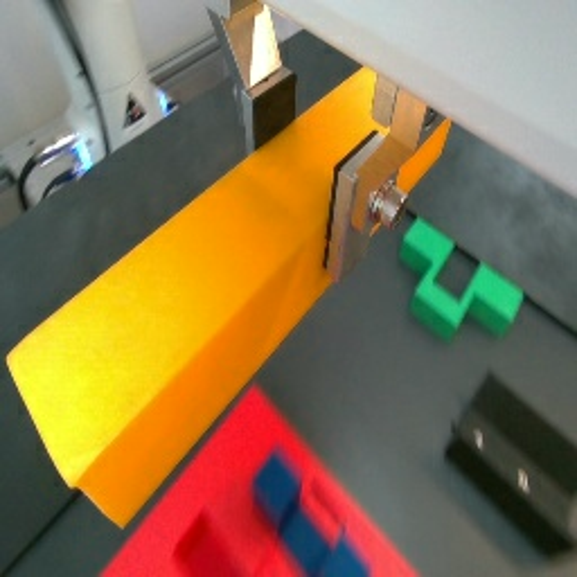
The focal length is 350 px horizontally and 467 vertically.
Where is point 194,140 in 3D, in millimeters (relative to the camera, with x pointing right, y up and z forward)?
(-108, 140, 438)

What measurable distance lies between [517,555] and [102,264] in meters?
0.488

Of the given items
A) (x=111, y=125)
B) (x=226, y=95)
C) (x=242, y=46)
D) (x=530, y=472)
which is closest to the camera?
(x=242, y=46)

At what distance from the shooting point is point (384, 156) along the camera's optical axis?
117 millimetres

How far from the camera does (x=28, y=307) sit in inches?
13.60

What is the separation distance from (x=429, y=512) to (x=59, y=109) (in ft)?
2.944

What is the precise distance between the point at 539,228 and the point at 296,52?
1.306 feet

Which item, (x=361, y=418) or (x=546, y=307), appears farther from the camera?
(x=546, y=307)

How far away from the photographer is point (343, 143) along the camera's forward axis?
0.155m

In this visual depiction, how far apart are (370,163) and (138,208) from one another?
0.346 m

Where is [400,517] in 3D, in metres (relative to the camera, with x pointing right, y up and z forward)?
(0.125, -0.179, 0.369)

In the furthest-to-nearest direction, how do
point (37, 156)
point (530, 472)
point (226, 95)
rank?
point (37, 156)
point (226, 95)
point (530, 472)

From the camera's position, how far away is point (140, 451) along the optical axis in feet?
0.349

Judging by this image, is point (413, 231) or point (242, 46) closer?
point (242, 46)

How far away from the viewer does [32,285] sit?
1.138ft

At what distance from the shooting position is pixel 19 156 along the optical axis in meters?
0.619

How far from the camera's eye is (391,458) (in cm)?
39.7

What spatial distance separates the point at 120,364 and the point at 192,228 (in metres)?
0.044

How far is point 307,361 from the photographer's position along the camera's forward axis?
454 millimetres

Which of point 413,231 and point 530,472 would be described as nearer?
point 530,472

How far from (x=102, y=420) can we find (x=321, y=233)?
0.285ft

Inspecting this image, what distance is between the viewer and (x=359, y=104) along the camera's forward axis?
0.170 metres

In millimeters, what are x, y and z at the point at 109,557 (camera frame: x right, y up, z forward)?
(-173, -201, 350)
